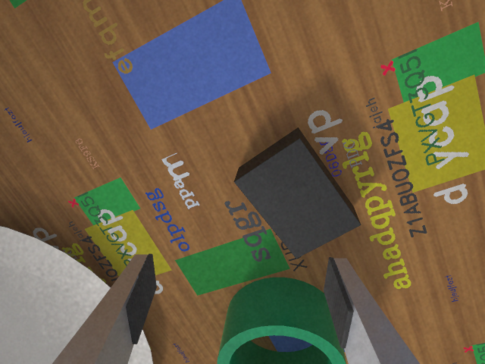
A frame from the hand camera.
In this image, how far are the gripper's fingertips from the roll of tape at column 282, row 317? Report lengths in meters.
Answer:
About 0.110 m.
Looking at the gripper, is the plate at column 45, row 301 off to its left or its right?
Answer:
Pretty sure it's left.
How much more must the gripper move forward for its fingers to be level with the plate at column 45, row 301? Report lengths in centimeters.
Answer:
About 11.8 cm.
